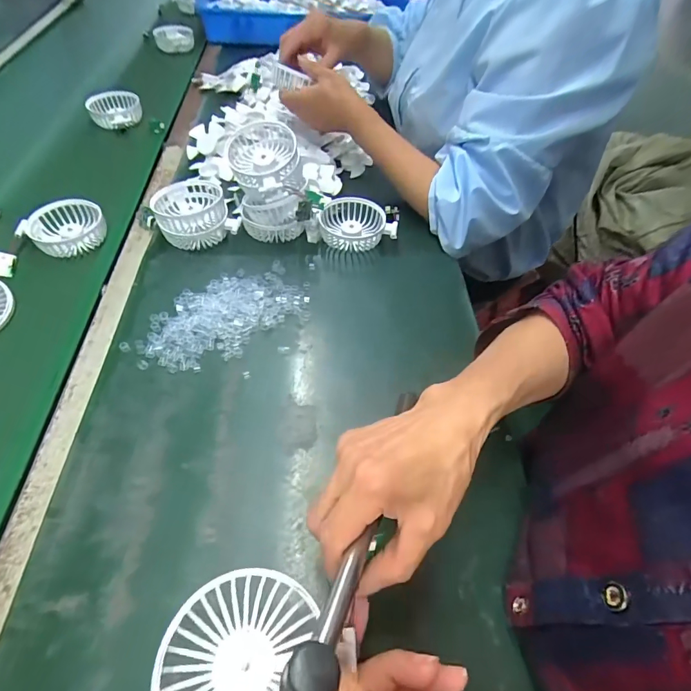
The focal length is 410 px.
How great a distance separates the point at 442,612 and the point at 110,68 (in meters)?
1.390

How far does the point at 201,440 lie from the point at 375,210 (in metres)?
0.376

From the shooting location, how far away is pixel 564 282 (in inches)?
14.49

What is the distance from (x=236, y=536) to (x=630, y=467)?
0.289 m

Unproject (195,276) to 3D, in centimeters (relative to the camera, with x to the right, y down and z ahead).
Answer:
(-18.3, -8.4, 50.3)

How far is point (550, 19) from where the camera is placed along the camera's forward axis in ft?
1.375

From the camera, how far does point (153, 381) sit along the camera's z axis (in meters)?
0.416

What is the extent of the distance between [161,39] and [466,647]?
122.4 centimetres

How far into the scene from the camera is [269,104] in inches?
28.93

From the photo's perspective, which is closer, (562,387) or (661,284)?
(661,284)

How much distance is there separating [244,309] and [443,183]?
0.969 feet

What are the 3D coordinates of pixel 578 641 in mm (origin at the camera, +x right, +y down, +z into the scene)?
(136, 173, 241)

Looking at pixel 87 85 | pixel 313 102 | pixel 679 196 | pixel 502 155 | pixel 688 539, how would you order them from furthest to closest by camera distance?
pixel 87 85
pixel 679 196
pixel 313 102
pixel 502 155
pixel 688 539

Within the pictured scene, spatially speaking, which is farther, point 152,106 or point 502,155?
point 152,106

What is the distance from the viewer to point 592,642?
0.234m

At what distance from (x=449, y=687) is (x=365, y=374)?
0.275m

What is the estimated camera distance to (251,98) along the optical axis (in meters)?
0.737

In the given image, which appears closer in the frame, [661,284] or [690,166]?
[661,284]

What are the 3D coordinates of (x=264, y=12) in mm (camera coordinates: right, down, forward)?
(-177, -727, 899)

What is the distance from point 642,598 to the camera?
0.219m

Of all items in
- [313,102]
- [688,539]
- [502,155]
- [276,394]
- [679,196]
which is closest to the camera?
[688,539]

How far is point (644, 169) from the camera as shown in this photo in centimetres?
102.6

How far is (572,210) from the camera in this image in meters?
0.681
